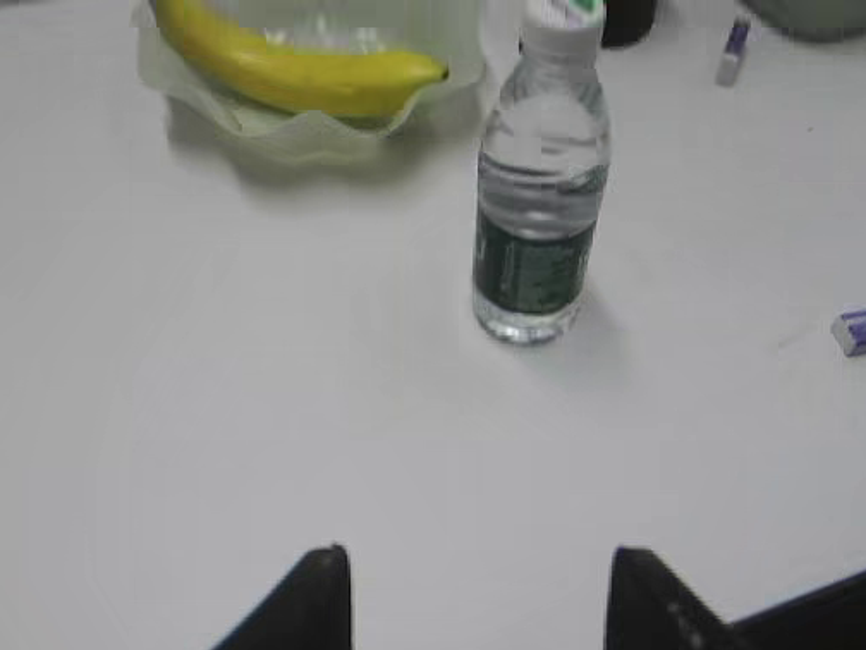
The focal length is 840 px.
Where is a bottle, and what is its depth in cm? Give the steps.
Position in the image: (542, 191)
Edges: (476, 169), (607, 174)
Size in the image = √((607 - 476)² + (174 - 169)²) = 131 px
Real size ≈ 5.7 cm
Depth = focal length · real size / size in the image = 840 · 5.7 / 131 = 36.5 cm
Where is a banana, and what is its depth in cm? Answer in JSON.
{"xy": [296, 67], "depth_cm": 51.7}
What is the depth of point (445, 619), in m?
0.361
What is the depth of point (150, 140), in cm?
53.3
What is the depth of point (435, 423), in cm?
41.8
